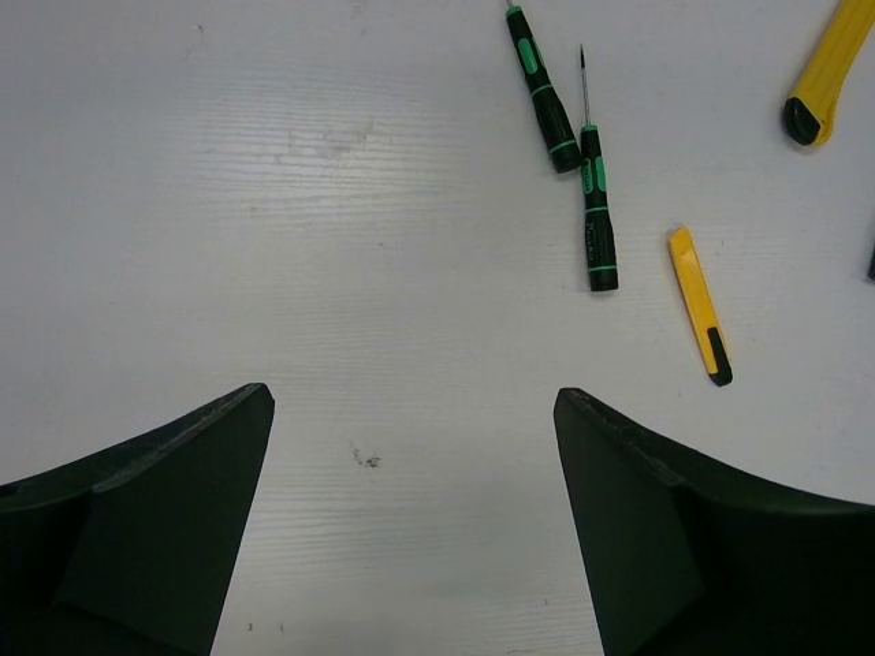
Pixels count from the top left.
the on-screen vertical direction for getting the larger yellow knife @ column 827, row 75 to the slim yellow knife @ column 702, row 304 is down
Keeping the gripper fixed, to line up with it the larger yellow knife @ column 827, row 75 would have to be pushed in this view to the left.
The gripper backs away from the slim yellow knife @ column 702, row 304 by moving to the left.
